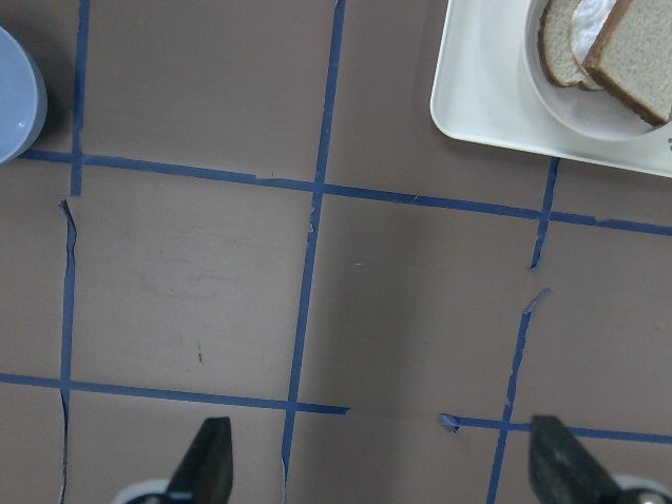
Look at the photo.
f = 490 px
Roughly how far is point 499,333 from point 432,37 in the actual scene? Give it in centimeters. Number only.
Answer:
31.4
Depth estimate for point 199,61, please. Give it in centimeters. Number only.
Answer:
47.7
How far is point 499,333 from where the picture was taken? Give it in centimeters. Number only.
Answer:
52.5
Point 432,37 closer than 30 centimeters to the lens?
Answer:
No
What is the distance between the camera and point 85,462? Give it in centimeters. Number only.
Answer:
53.1
